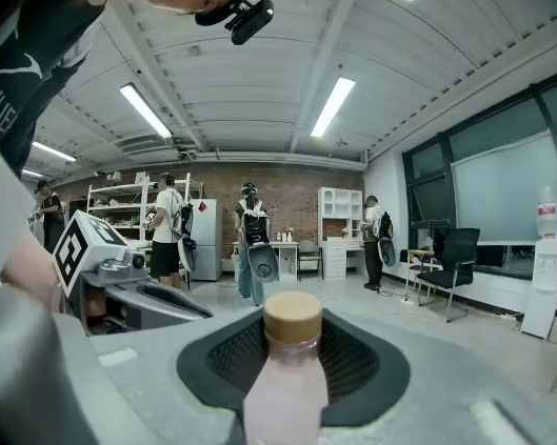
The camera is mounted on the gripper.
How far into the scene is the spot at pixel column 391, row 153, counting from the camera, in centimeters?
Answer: 259 cm
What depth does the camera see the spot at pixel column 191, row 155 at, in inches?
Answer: 121 in
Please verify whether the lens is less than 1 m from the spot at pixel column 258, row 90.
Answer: no
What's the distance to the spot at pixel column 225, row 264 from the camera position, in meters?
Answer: 3.27 m
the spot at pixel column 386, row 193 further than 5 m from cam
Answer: no
